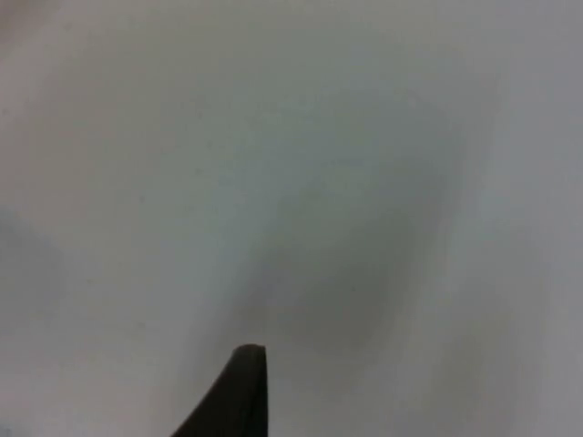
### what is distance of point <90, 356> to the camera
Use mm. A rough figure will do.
273

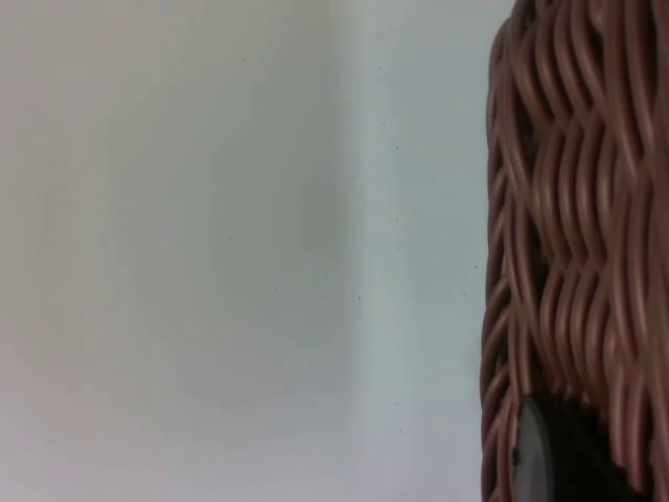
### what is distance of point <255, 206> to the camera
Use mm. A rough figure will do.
381

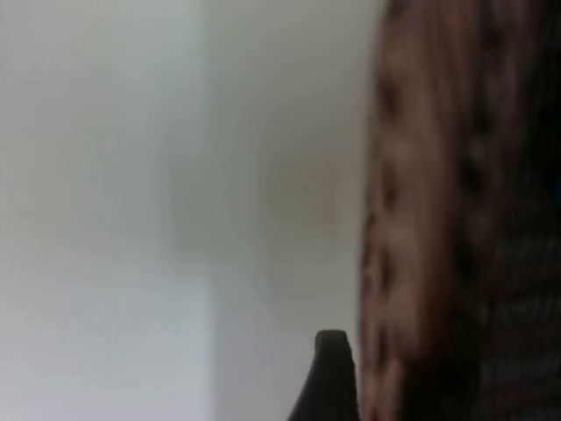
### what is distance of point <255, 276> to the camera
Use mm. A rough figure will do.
163

